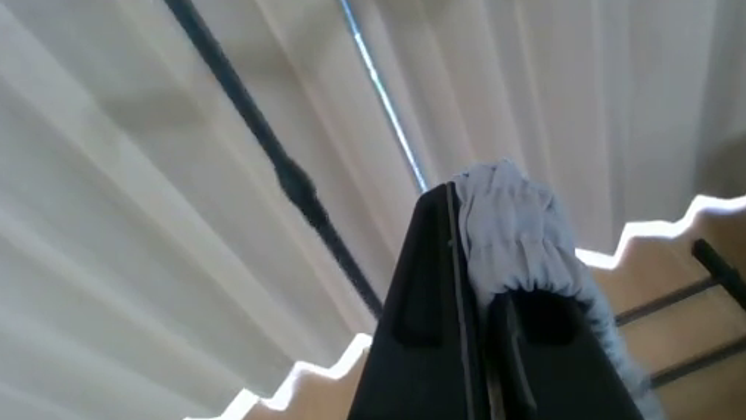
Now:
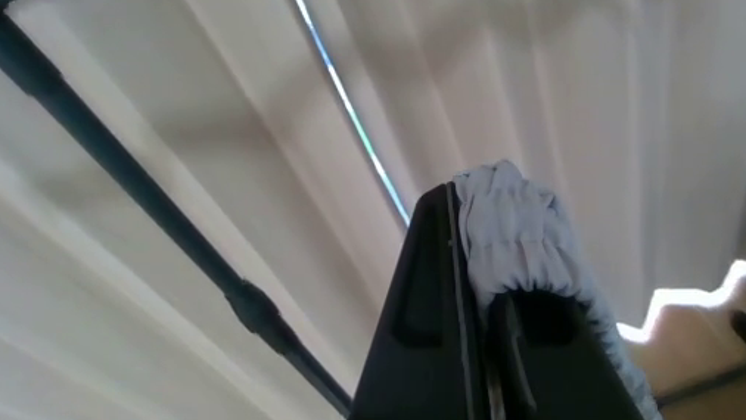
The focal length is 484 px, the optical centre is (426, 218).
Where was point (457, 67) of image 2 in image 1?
[451, 10]
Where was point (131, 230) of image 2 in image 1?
[173, 157]
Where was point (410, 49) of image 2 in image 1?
out of view
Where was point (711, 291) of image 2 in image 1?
[673, 222]
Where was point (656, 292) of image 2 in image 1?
[626, 226]
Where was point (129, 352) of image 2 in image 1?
[163, 277]
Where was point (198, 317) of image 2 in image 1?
[226, 241]
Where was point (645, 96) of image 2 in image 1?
[609, 37]
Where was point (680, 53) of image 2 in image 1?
[638, 0]
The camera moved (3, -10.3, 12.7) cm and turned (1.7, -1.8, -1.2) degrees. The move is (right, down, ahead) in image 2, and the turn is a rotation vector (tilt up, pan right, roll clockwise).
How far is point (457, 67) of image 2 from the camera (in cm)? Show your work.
In image 1: (451, 10)
Lens distortion: small
Without the rotation = (451, 10) rotated by (-1.7, 1.8, 1.2) degrees = (470, 27)
Shift in y = 27 - 67 = -40 px
Pixels from centre = 27 - 218 = -191 px
Depth = (focal length * move down - pixels from centre * move ahead) / shift = (484 * (-10.3) - (-191) * 12.7) / (-40) = (-4985.2 - (-2425.7)) / (-40) = -2559.5 / (-40) = 64.0 cm
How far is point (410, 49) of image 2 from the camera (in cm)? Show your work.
In image 1: out of view, so can't triangulate
Estimated depth ≈ 61.4 cm
